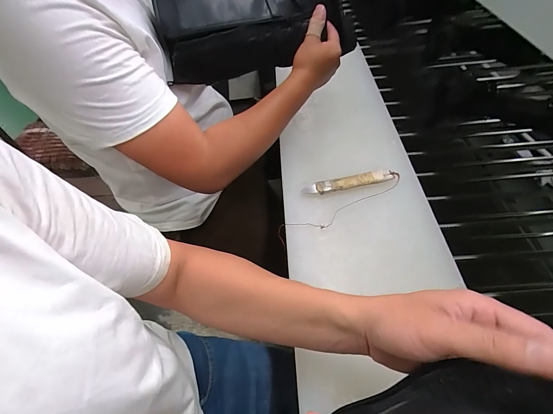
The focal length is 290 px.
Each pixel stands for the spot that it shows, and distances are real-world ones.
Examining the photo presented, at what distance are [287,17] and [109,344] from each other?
53.0cm

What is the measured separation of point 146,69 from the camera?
400 mm

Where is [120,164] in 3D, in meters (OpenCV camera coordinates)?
(-0.297, -0.080, 0.554)

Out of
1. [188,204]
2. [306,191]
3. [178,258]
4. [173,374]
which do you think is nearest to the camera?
[173,374]

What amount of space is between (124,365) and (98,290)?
0.064 m

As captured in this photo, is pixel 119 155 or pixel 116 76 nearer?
pixel 116 76

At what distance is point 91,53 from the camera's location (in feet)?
1.132

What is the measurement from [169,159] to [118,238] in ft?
0.582

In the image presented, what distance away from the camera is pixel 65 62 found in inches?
13.21

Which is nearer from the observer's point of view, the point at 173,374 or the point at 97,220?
the point at 97,220

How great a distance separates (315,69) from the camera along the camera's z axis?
51.1cm

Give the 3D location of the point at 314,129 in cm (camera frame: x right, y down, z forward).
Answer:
(8.1, -16.8, 62.4)

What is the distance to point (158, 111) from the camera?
39.8 centimetres

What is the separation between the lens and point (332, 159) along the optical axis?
576mm

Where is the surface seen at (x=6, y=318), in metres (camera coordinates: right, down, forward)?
(-0.166, 0.069, 0.179)

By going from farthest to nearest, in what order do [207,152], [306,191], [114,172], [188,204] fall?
[188,204], [114,172], [306,191], [207,152]

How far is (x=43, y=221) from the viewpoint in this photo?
22.4 centimetres

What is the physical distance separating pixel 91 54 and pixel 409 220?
50.5 centimetres

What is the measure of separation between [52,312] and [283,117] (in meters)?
0.411

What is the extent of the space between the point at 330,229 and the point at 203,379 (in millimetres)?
308

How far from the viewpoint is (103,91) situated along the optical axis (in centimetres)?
36.1

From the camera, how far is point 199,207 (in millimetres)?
631

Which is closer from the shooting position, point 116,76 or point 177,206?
point 116,76
